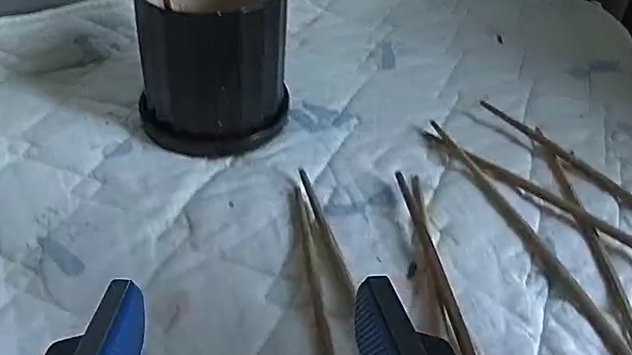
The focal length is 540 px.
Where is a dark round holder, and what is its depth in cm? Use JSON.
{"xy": [211, 55], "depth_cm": 33.5}
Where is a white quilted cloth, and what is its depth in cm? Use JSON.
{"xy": [0, 178], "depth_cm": 36.1}
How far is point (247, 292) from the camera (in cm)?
29.2
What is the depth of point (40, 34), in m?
0.451
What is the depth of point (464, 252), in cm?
30.8
